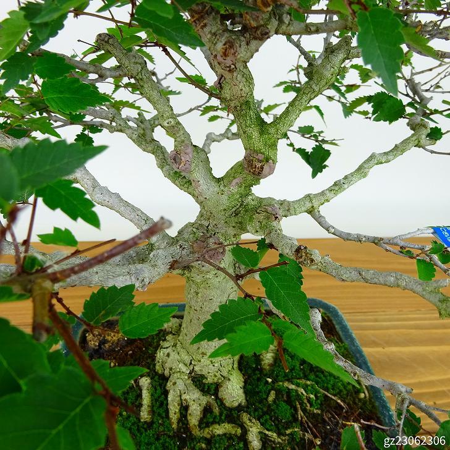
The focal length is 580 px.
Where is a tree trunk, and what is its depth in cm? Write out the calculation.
Location: (197, 354)
Edges: (193, 432), (207, 265)
Apparent size = sqrt((207 - 193)^2 + (432 - 265)^2) = 168 px
Physical size ≈ 10.0 cm
Distance = focal length * physical size / apparent size = 580 * 10.0 / 168 = 34.5 cm
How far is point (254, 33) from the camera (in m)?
0.249
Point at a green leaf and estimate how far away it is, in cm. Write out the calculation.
Location: (49, 161)
Edges: (16, 169), (105, 148)
Apparent size = sqrt((105 - 16)^2 + (169 - 148)^2) = 91 px
Physical size ≈ 3.0 cm
Distance = focal length * physical size / apparent size = 580 * 3.0 / 91 = 19.1 cm
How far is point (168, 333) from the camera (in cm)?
39.1
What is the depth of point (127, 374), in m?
0.202
